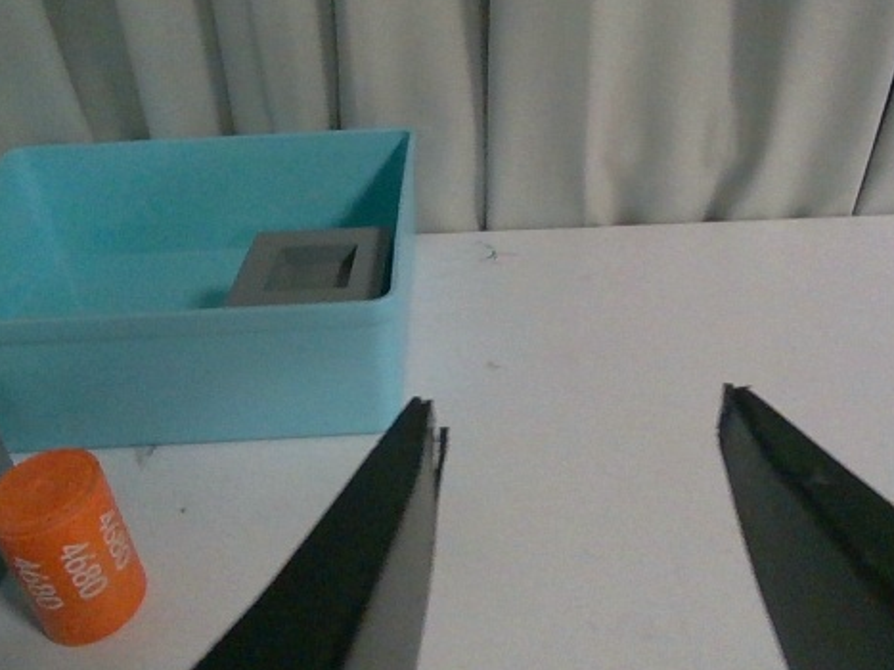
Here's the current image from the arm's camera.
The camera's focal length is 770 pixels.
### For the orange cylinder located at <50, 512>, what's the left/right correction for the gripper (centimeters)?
18.6 to the left

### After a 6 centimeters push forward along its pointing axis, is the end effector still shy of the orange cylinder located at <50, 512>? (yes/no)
yes

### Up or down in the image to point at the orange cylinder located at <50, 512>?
down

